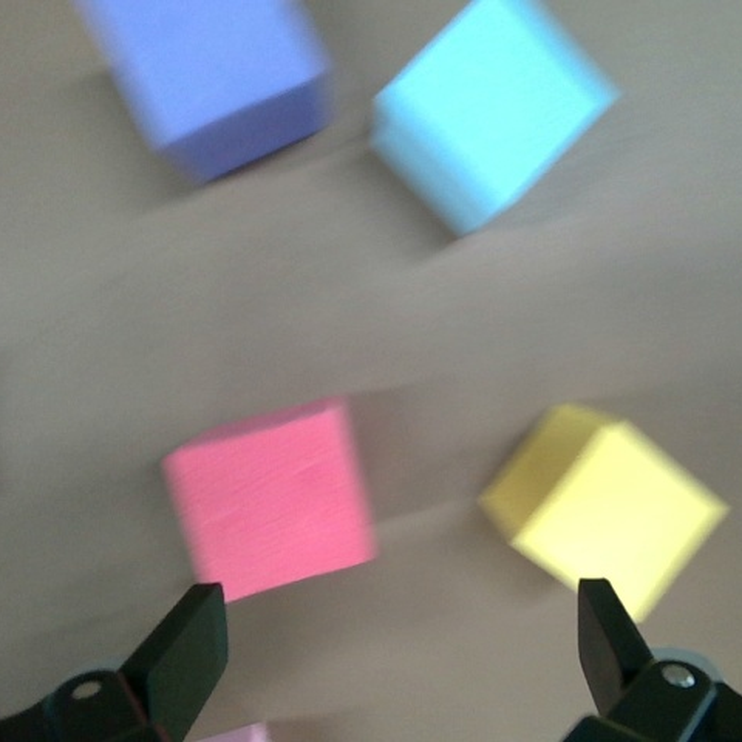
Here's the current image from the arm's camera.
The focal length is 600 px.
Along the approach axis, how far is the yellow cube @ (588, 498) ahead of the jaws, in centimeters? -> I'd say 7.5 centimeters.
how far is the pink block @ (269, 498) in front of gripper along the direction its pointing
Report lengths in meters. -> 0.058 meters ahead.
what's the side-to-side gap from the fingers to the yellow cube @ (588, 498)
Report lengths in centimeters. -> 7.0 centimeters to the right or so.
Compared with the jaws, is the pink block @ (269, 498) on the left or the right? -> Easy: left.
